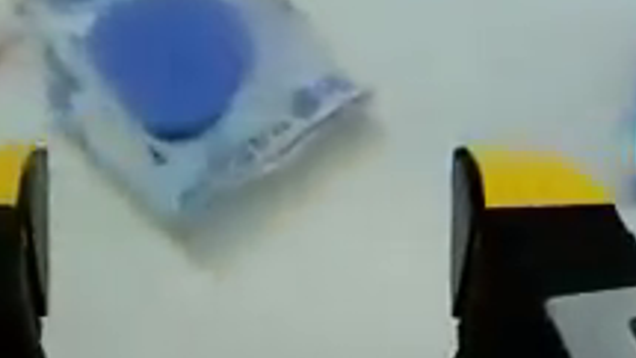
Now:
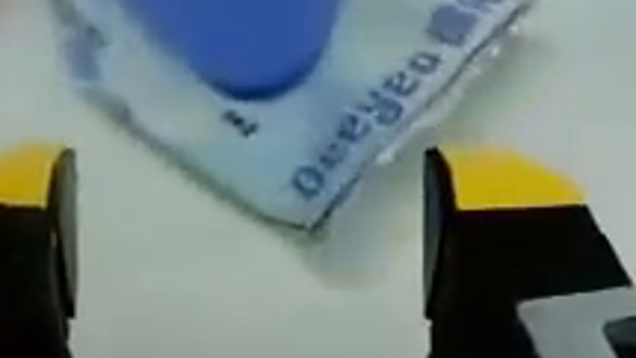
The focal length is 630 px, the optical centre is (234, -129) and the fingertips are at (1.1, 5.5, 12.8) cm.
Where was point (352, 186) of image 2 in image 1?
[208, 207]
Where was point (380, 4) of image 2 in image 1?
[267, 81]
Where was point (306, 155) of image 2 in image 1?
[191, 183]
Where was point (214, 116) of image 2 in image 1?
[141, 149]
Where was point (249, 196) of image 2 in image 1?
[151, 208]
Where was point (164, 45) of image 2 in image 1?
[118, 95]
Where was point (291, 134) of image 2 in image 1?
[187, 167]
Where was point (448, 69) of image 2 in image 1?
[291, 135]
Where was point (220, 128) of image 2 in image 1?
[143, 158]
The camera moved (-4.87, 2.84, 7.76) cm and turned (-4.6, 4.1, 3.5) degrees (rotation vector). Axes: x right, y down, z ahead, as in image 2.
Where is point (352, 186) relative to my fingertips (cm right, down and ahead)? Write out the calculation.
Match in image 1: (208, 207)
Lens distortion: too large to triangulate
Estimated depth: about 14.7 cm
Right of the camera: about 3.1 cm
Down from the camera: about 8.2 cm
From the fingertips = (right, down, depth) - fingertips = (3.1, 8.2, 14.7) - (1.1, 5.5, 12.8) = (2.0, 2.7, 1.9) cm
Between the fingers? no
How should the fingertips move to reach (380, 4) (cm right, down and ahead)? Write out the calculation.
Match in image 1: (267, 81)
Lens distortion: small
Without the rotation = (267, 81) rotated by (4.6, -4.1, -3.5) degrees = (233, 25)
Shift in x = 233 - 380 = -147 px
Pixels from centre = 233 - 234 = -1 px
Depth = (focal length * move right - pixels from centre * move ahead) / shift = (630 * (-4.87) - (-1) * 7.76) / (-147) = (-3068.1 - (-7.76)) / (-147) = -3060.34 / (-147) = 20.8 cm
Right of the camera: about 5.0 cm
Down from the camera: about 4.5 cm
From the fingertips = (right, down, depth) - fingertips = (5.0, 4.5, 20.8) - (1.1, 5.5, 12.8) = (3.9, -1.0, 8.0) cm
Between the fingers? no
